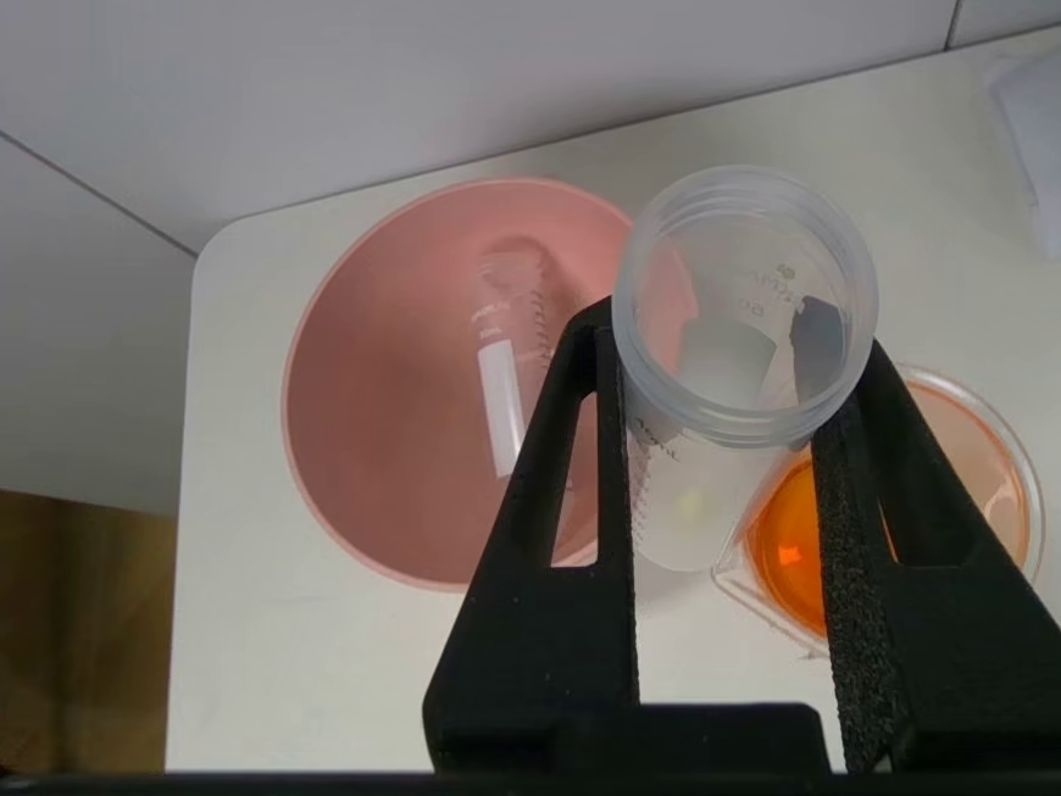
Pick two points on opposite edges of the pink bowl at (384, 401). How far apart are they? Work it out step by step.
True size ≈ 14.4 cm
Opposite edges: (340, 542), (517, 179)
Size in pixels = √((517 - 340)² + (542 - 179)²) = 404 px
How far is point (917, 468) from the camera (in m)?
0.091
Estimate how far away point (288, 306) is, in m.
0.385
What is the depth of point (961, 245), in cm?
33.7
